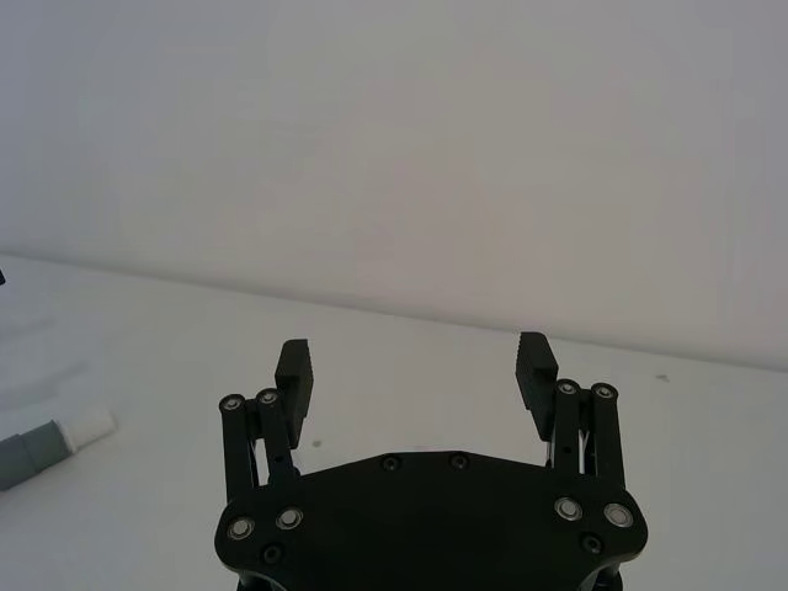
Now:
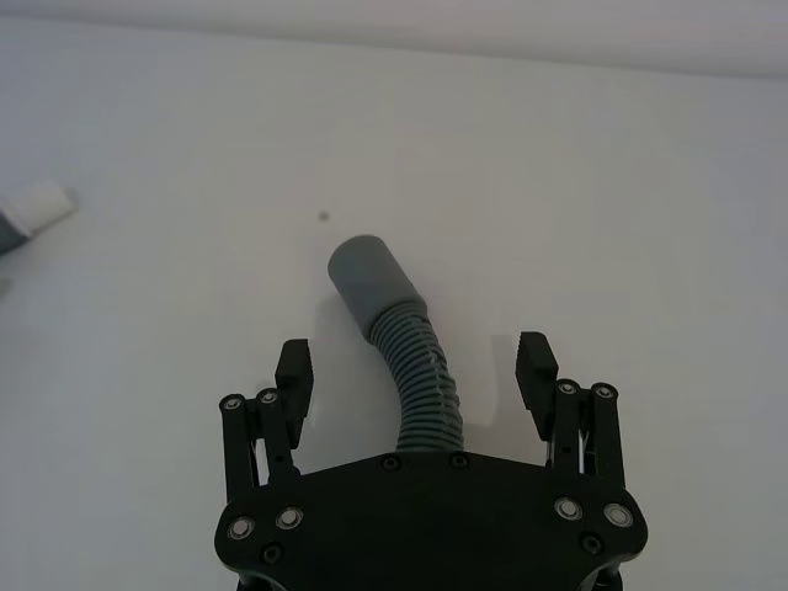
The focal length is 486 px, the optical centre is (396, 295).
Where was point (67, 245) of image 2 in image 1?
[106, 459]
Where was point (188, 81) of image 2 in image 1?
[214, 328]
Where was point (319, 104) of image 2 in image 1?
[314, 354]
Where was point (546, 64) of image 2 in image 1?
[481, 333]
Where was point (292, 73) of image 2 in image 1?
[294, 327]
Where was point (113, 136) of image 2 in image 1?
[151, 368]
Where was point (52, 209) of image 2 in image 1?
[98, 428]
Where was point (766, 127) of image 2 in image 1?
[632, 389]
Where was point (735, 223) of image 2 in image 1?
hidden
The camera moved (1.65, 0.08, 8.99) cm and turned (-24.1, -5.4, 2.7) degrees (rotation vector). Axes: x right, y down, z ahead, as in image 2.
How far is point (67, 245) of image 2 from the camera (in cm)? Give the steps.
Match in image 1: (106, 459)
Lens distortion: small
Without the rotation = (106, 459) rotated by (24.1, 5.4, -2.7) degrees = (181, 257)
Parallax in x = 181 - 67 = 114 px
Pixels from centre = 181 - 396 = -215 px
Depth = (focal length * move right - pixels from centre * move ahead) / parallax = (486 * 1.65 - (-215) * 8.99) / 114 = (801.9 - (-1932.85)) / 114 = 2734.75 / 114 = 24.0 cm
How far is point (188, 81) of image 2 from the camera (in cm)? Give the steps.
Match in image 1: (214, 328)
Lens distortion: small
Without the rotation = (214, 328) rotated by (24.1, 5.4, -2.7) degrees = (253, 126)
Parallax in x = 253 - 188 = 65 px
Pixels from centre = 253 - 396 = -143 px
Depth = (focal length * move right - pixels from centre * move ahead) / parallax = (486 * 1.65 - (-143) * 8.99) / 65 = (801.9 - (-1285.57)) / 65 = 2087.47 / 65 = 32.1 cm
